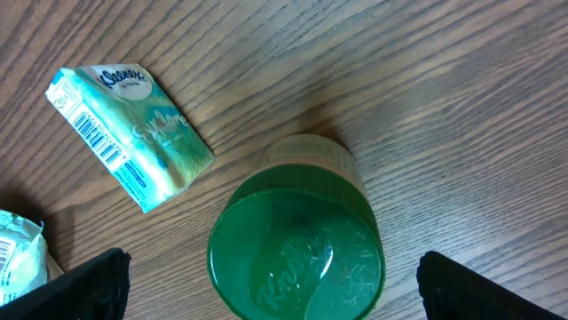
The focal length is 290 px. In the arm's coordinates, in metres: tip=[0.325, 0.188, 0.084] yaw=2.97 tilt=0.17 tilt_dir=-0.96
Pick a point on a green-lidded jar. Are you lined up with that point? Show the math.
Green-lidded jar: at (297, 240)
Where the gripper would land: (283, 253)
Gap right in the image ~ 0.005 m
Gap up in the image ~ 0.005 m
Image right, in the arm's axes = (cos(yaw), sin(yaw)) = (cos(2.97), sin(2.97)) = (-0.985, 0.171)
Image up, in the arm's axes = (-sin(yaw), cos(yaw)) = (-0.171, -0.985)
Move = gap right * image right + gap up * image up = 0.005 * (-0.985, 0.171) + 0.005 * (-0.171, -0.985) = (-0.006, -0.004) m
New position = tip + move = (0.325, 0.188) + (-0.006, -0.004) = (0.319, 0.184) m
Length of the move = sqrt((-0.006)**2 + (-0.004)**2) = 0.007 m
Lined up (within 0.02 m)? 0.007 < 0.02, so yes
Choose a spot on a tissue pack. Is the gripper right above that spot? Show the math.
Tissue pack: at (131, 133)
Where the gripper would land: (283, 253)
Gap right in the image ~ -0.076 m
Gap up in the image ~ 0.031 m
Image right, in the arm's axes = (cos(yaw), sin(yaw)) = (cos(2.97), sin(2.97)) = (-0.985, 0.171)
Image up, in the arm's axes = (-sin(yaw), cos(yaw)) = (-0.171, -0.985)
Move = gap right * image right + gap up * image up = -0.076 * (-0.985, 0.171) + 0.031 * (-0.171, -0.985) = (0.070, -0.044) m
New position = tip + move = (0.325, 0.188) + (0.070, -0.044) = (0.395, 0.144) m
Length of the move = sqrt(0.070**2 + (-0.044)**2) = 0.083 m
Lined up (within 0.02 m)? 0.083 >= 0.02, so no
